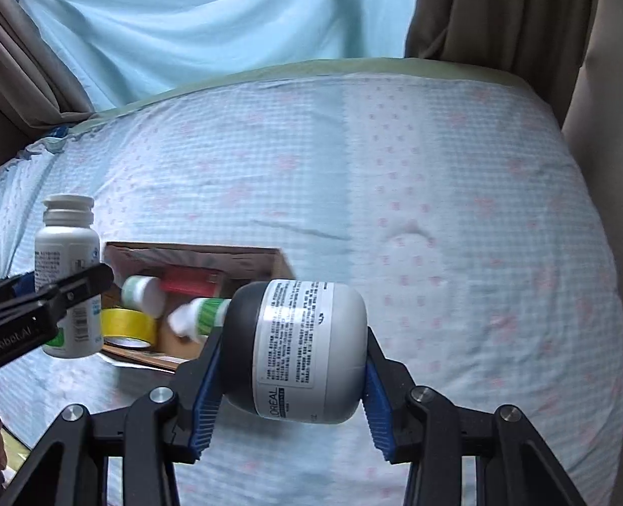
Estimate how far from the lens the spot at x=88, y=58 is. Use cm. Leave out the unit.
77.5
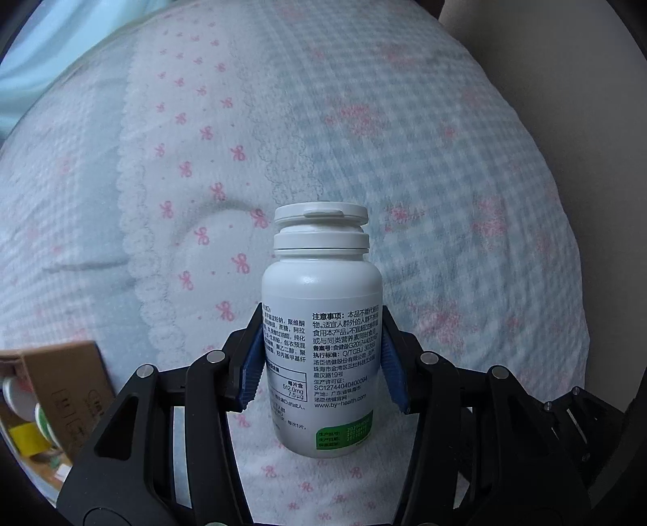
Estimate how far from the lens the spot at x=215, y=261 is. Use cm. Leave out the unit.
18.0
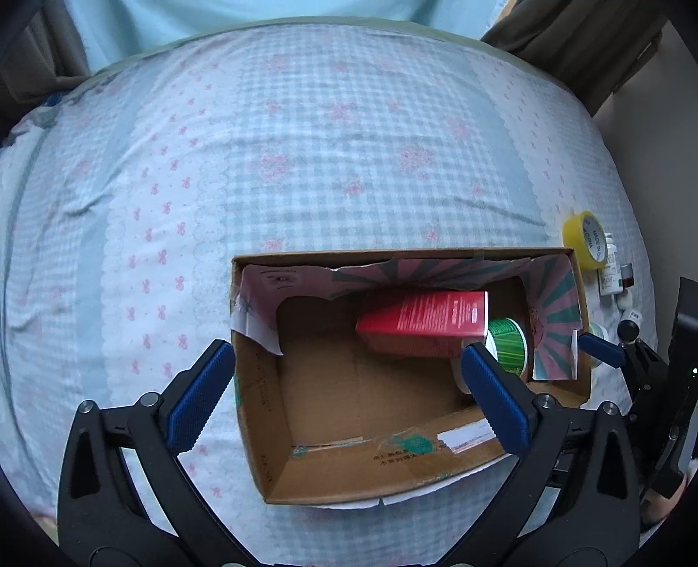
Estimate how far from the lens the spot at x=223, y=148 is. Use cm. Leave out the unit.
27.3
